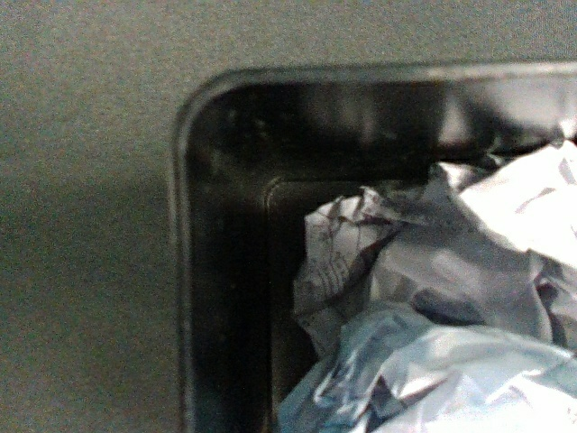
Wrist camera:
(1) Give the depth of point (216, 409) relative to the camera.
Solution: 3.2 inches or so.
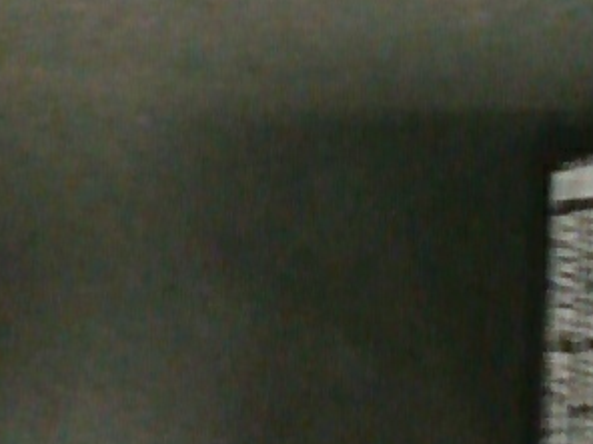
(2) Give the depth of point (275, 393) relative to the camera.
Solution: 10.1 inches or so.
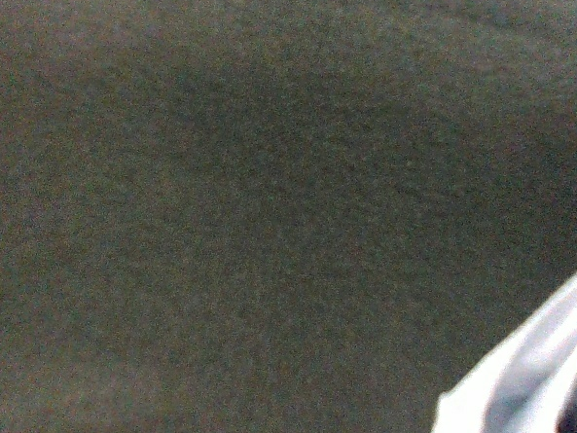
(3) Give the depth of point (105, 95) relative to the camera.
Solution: 3.7 inches or so.
